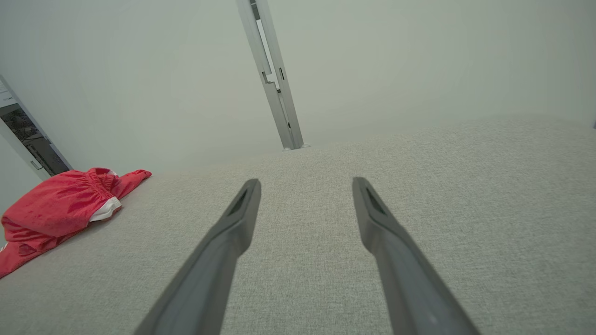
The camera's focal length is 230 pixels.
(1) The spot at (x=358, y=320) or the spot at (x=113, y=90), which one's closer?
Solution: spot at (x=358, y=320)
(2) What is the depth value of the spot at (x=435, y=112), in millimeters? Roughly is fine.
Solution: 699
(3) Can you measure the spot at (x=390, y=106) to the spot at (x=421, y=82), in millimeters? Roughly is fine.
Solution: 104
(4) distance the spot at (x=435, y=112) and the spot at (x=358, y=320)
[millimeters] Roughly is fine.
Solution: 698
